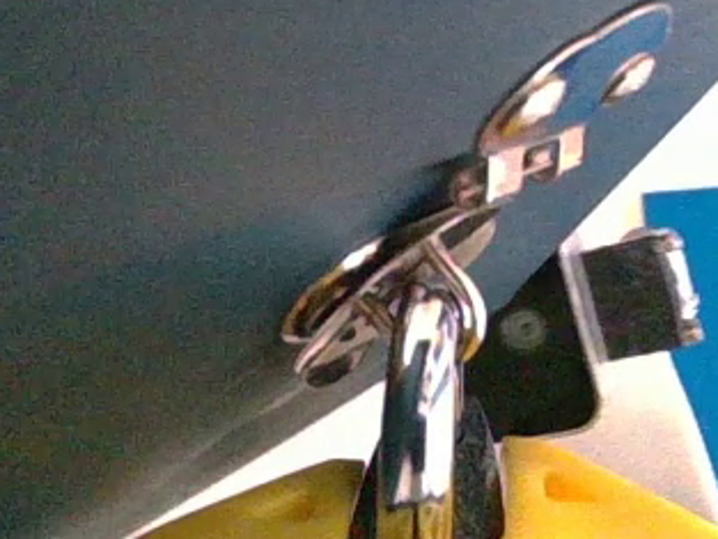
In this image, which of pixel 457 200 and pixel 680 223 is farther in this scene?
pixel 680 223

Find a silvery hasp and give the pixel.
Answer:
[570, 92]

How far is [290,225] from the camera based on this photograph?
67 mm

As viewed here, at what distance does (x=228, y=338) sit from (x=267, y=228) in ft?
0.055

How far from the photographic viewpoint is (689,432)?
187mm

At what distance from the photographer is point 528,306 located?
18.0 cm

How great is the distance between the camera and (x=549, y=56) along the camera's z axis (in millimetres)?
70

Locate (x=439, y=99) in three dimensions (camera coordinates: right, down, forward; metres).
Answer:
(0.006, -0.012, 0.065)

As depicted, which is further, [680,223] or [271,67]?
[680,223]

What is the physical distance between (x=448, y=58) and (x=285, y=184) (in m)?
0.014

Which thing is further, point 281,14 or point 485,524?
point 485,524

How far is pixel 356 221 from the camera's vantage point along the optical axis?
0.243 ft

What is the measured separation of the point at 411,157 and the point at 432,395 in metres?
0.020

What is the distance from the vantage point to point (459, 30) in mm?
58

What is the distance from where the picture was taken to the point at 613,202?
2.417ft

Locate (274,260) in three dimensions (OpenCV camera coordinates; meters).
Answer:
(-0.006, -0.001, 0.070)

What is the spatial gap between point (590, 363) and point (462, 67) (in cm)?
12.5

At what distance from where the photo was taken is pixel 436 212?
0.082 metres
